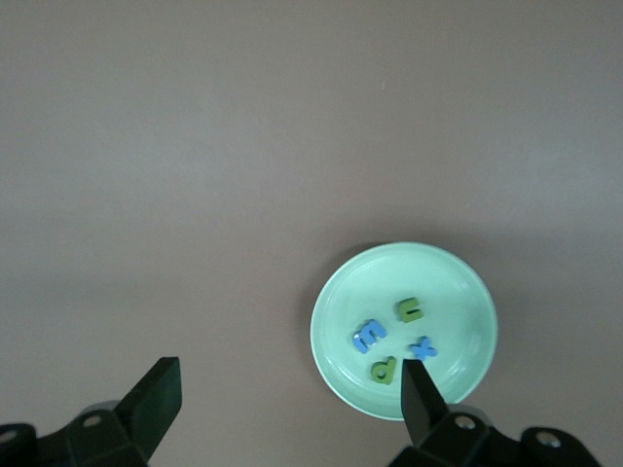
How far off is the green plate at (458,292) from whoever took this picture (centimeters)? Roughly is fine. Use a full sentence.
In this image, the depth of the green plate at (458,292) is roughly 42 cm.

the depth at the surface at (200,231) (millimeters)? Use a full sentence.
The distance from the camera to the surface at (200,231) is 430 mm.

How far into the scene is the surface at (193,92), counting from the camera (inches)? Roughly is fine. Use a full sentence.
The range from the camera to the surface at (193,92) is 16 in.

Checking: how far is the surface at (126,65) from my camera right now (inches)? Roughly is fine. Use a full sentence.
The surface at (126,65) is at a depth of 16 in.

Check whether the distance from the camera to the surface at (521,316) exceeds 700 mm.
nope

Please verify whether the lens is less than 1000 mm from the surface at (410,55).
yep

